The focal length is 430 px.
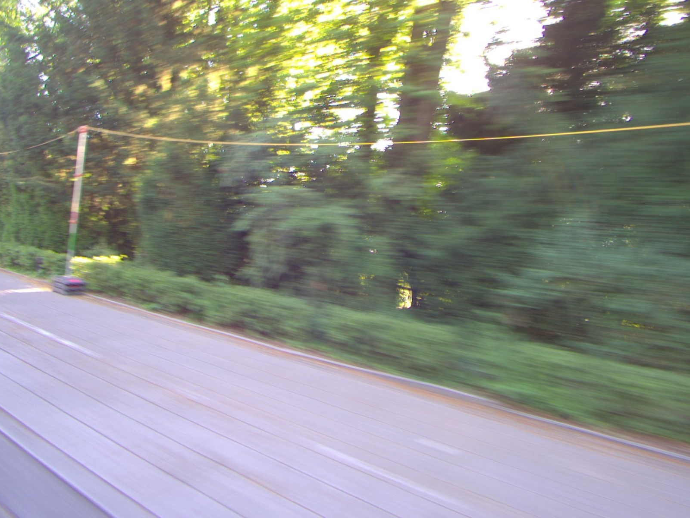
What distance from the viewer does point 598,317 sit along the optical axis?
5649 mm

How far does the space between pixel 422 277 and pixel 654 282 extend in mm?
3141

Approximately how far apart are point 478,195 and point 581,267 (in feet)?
7.34

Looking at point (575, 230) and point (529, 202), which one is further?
point (529, 202)

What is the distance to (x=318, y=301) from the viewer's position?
7.43 meters

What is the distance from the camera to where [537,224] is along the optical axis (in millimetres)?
6254

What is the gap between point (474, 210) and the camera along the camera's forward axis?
7.43 m

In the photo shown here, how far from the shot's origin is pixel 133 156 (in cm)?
1101

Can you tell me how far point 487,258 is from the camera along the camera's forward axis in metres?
6.39

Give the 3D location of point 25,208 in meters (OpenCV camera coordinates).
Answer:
(-9.56, -1.46, 12.26)

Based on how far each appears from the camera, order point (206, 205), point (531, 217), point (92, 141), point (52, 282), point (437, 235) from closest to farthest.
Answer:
point (531, 217) < point (437, 235) < point (206, 205) < point (52, 282) < point (92, 141)

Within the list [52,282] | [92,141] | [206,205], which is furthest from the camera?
[92,141]

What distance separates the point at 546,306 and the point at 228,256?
6.14 meters

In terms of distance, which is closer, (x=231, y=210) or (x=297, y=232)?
(x=297, y=232)

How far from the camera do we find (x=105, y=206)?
1359 centimetres

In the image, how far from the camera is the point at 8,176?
1213 centimetres

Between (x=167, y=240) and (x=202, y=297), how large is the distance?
8.13ft

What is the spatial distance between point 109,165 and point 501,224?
10202 mm

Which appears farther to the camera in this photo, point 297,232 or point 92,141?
point 92,141

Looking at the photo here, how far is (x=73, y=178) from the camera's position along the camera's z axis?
11.1 meters

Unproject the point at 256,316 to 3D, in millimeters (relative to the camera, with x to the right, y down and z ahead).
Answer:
(-1427, 891, 6789)

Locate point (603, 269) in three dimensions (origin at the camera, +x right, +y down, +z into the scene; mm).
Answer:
(2976, 119, 5082)

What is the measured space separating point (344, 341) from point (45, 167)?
1116 cm
